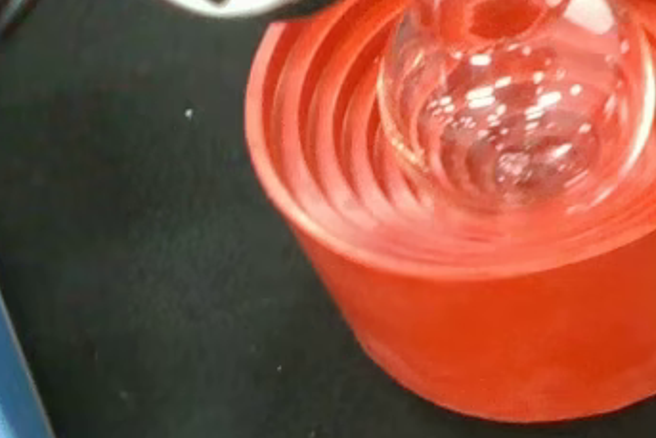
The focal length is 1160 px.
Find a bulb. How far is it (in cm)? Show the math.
Pixel: (519, 92)
Opposite edges: (398, 25), (637, 25)
Apparent span = 637 - 398 = 239 px
Actual span ~ 4.1 cm
Distance from the camera = focal length * actual span / apparent span = 1160 * 4.1 / 239 = 19.9 cm
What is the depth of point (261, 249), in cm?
25.1
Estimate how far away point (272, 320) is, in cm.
24.2
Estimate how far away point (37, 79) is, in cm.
28.8
